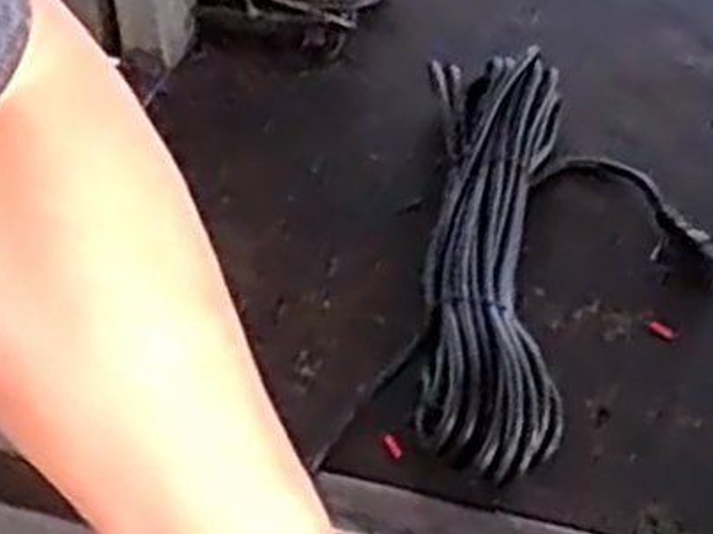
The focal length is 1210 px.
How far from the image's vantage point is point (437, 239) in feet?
2.472

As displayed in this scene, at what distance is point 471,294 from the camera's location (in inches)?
27.40

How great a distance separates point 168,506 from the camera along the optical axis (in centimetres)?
41.4

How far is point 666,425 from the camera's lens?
0.688m

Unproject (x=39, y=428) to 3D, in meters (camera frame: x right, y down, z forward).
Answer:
(-0.103, 0.054, 0.417)

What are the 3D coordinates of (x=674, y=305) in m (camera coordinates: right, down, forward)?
(0.206, 0.025, 0.759)

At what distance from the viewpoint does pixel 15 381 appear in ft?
1.348

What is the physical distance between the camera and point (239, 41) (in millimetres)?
963

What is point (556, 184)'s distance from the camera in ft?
2.763

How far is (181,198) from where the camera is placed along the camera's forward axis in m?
0.424

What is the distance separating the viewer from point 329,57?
0.944m

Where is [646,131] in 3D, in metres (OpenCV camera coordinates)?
(0.222, -0.103, 0.900)
